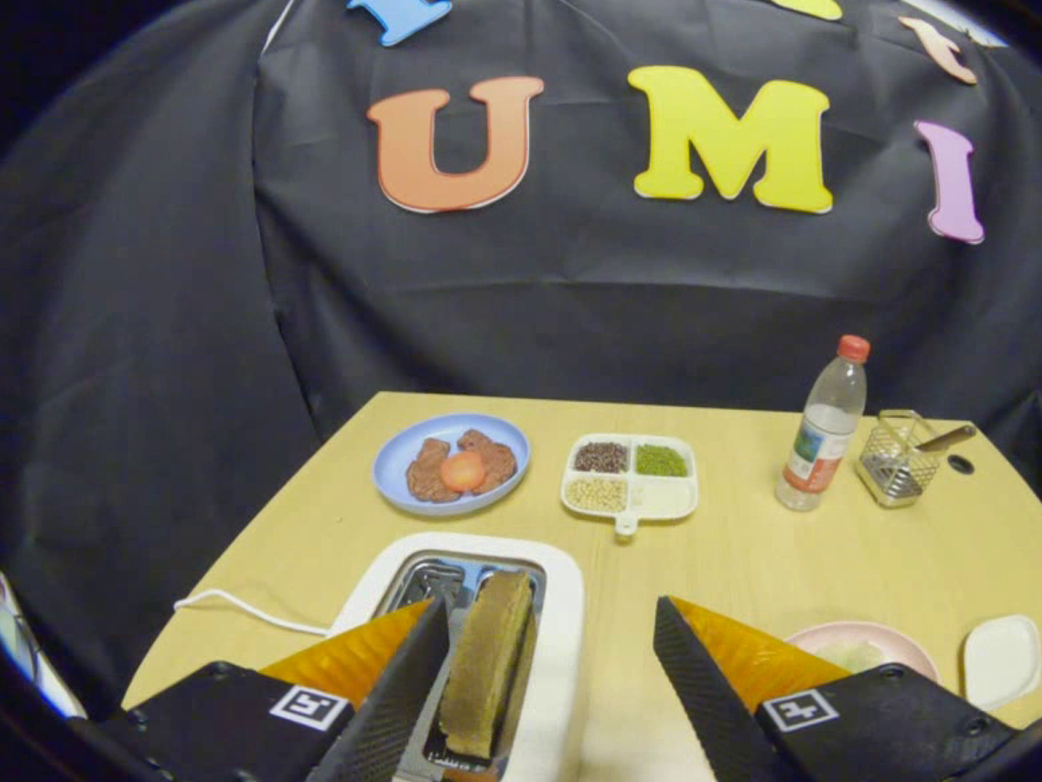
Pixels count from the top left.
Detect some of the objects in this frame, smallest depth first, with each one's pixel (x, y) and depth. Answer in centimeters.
1. clear plastic bottle: [835, 403], 38.2 cm
2. metal wire basket: [889, 464], 43.5 cm
3. white divided tray: [646, 497], 47.6 cm
4. brown cooked meat: [424, 483], 48.8 cm
5. yellow letter: [780, 125], 51.2 cm
6. blue plate: [390, 465], 51.9 cm
7. brown cooked meat: [500, 462], 52.9 cm
8. orange letter: [408, 175], 60.9 cm

